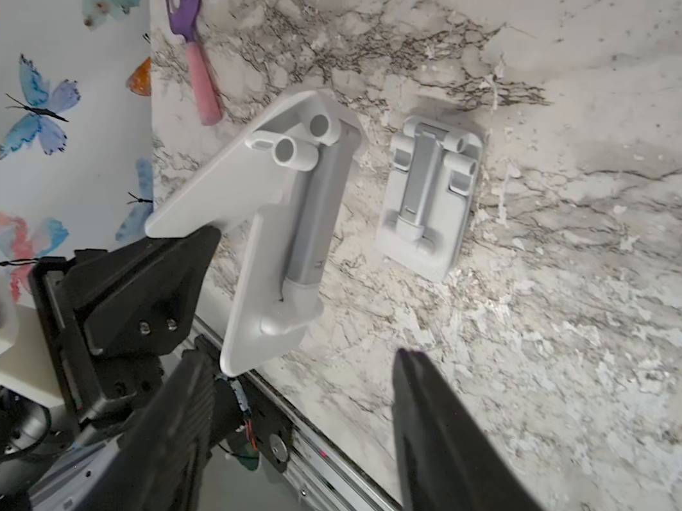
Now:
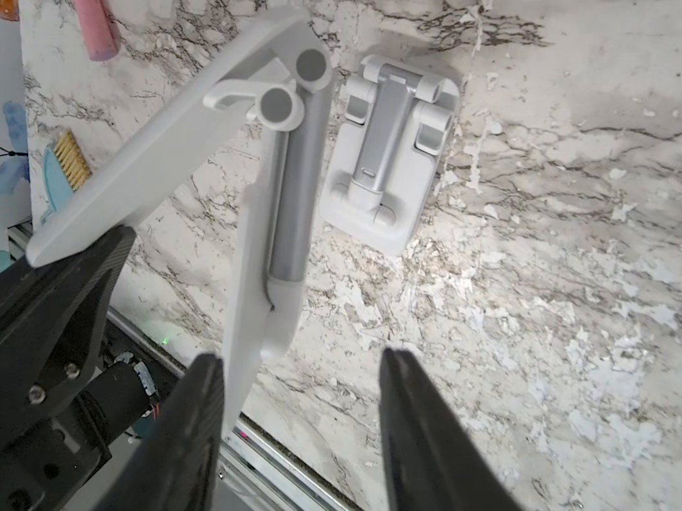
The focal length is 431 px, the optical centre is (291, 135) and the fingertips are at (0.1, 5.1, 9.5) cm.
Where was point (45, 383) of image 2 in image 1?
[151, 323]
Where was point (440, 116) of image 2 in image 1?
[465, 163]
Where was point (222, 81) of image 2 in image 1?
[257, 131]
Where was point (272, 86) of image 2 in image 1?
[284, 137]
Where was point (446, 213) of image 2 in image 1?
[481, 245]
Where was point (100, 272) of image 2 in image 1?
[194, 257]
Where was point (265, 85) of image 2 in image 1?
[281, 136]
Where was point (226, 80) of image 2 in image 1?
[259, 130]
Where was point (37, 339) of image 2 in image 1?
[150, 288]
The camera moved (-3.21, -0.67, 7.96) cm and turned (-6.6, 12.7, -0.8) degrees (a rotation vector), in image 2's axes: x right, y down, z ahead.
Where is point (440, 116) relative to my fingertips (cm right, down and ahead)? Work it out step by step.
Match in image 1: (465, 163)
Lens distortion: small
With the camera's turn undone = (465, 163) rotated by (6.6, -12.7, 0.8) degrees = (361, 115)
Parallax in x = 361 − 440 = -79 px
Pixels from centre = 361 − 291 = 70 px
Depth = (focal length × move right − pixels from centre × move ahead) / parallax = (431 × (-3.21) − 70 × 7.96) / (-79) = (-1383.51 − 557.2) / (-79) = -1940.71 / (-79) = 24.6 cm
Right of the camera = (x − centre x) × depth / focal length = (440 − 291) × 24.6 / 431 = 8.5 cm
Down from the camera = (y − centre y) × depth / focal length = (116 − 135) × 24.6 / 431 = -1.1 cm
Offset = (right, down, depth) − fingertips = (8.5, -1.1, 24.6) − (0.1, 5.1, 9.5) = (8.4, -6.2, 15.1) cm
Would closing now pinch that exact spot? no
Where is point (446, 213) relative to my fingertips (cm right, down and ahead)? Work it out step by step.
Match in image 1: (481, 245)
Lens distortion: small
With the camera's turn undone = (481, 245) rotated by (6.6, -12.7, 0.8) degrees = (372, 190)
Parallax in x = 372 − 446 = -74 px
Pixels from centre = 372 − 291 = 81 px
Depth = (focal length × move right − pixels from centre × move ahead) / parallax = (431 × (-3.21) − 81 × 7.96) / (-74) = (-1383.51 − 644.76) / (-74) = -2028.27 / (-74) = 27.4 cm
Right of the camera ≈ 9.8 cm
Down from the camera ≈ 4.6 cm
Offset = (right, down, depth) − fingertips = (9.8, 4.6, 27.4) − (0.1, 5.1, 9.5) = (9.7, -0.5, 17.9) cm
Would closing now pinch that exact spot? no
